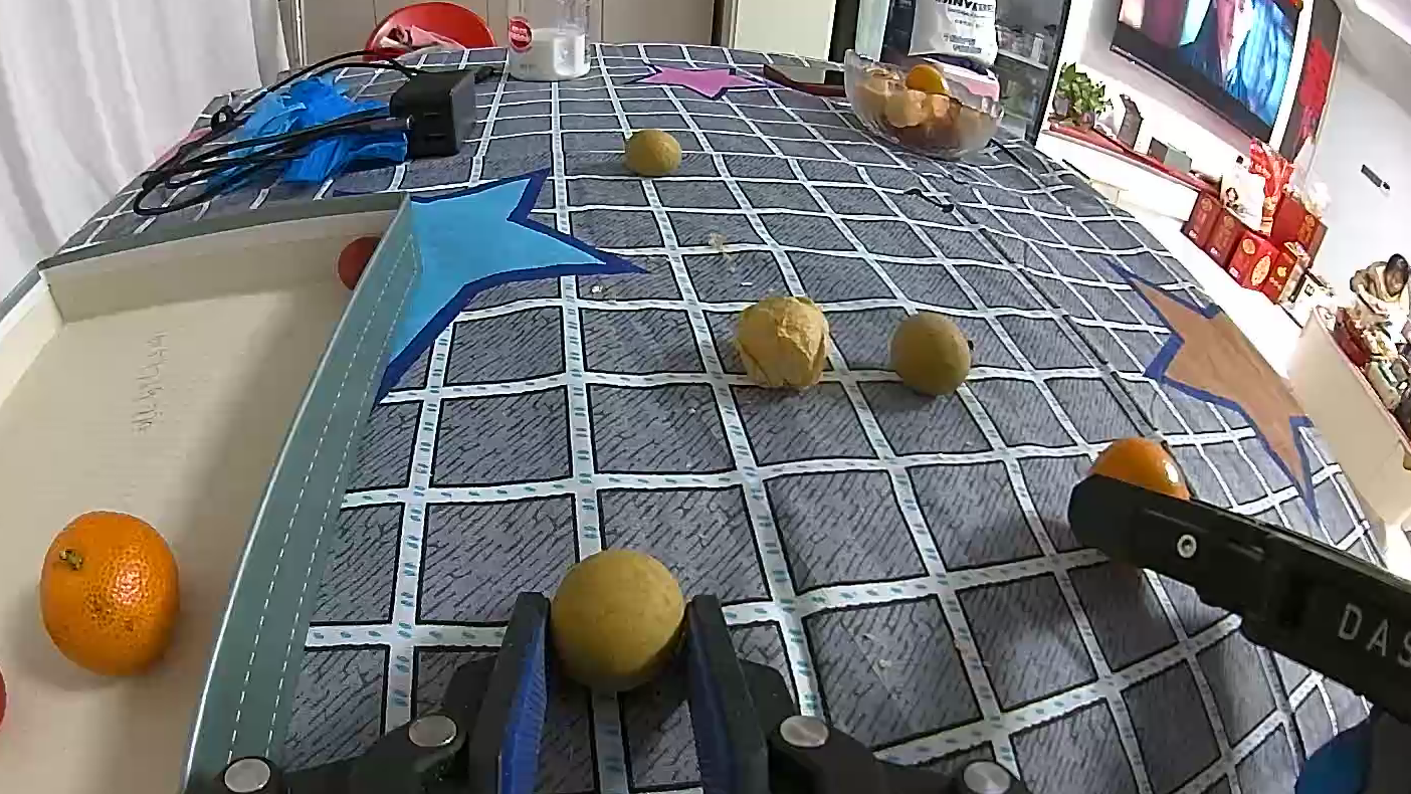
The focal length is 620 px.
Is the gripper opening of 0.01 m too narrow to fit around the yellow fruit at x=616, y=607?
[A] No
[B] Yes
B
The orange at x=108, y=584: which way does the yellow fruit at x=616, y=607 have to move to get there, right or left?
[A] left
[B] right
A
